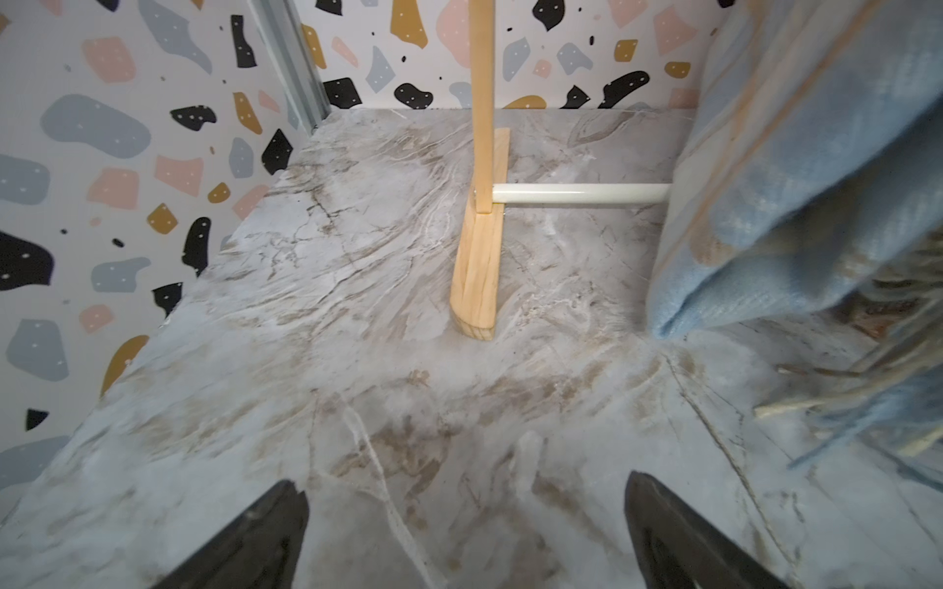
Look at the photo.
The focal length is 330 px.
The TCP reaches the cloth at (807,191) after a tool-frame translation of 108 millimetres right, 71 millimetres up and 46 millimetres forward.
